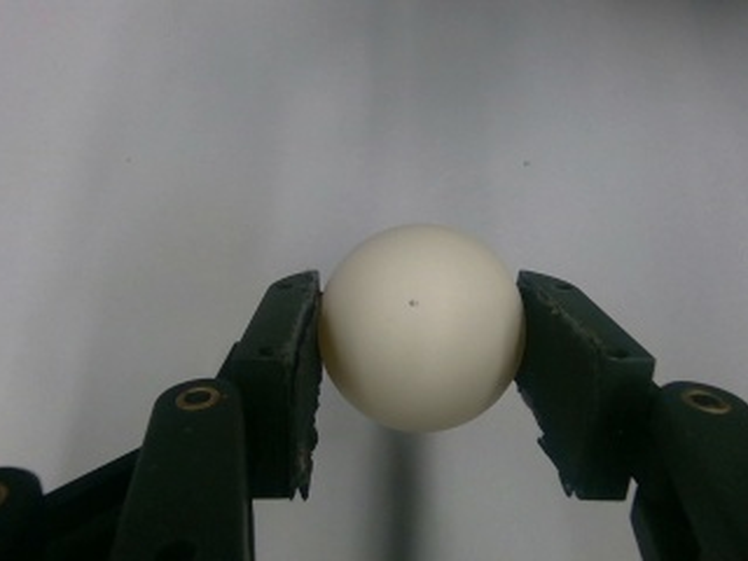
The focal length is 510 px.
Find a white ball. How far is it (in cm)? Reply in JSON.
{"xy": [424, 319], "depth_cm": 7.2}
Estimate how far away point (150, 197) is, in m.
0.166
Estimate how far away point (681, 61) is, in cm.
18.5
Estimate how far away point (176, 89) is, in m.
0.180
